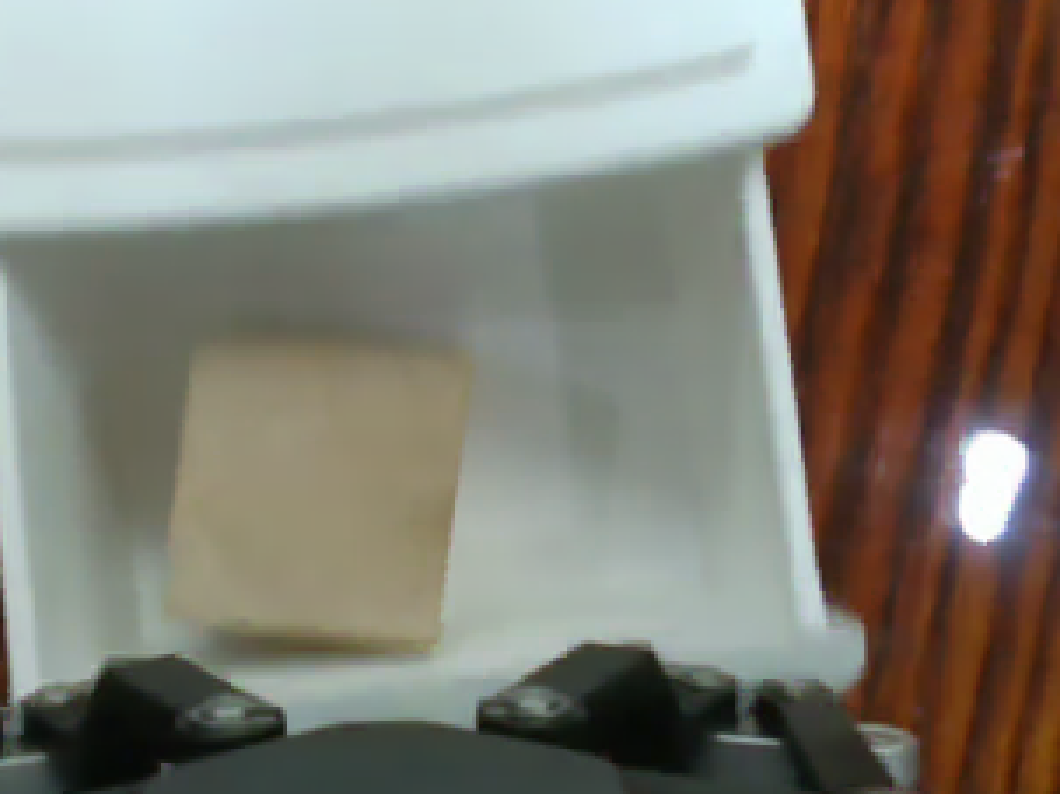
A gripper closing on the tan squarish block needs an opening of about 5.5 centimetres.
In this image, the depth of the tan squarish block is roughly 31.7 centimetres.
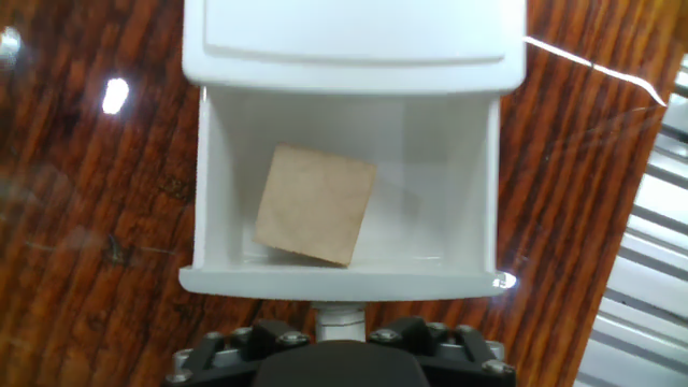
In this image, the depth of the tan squarish block is roughly 26.5 centimetres.
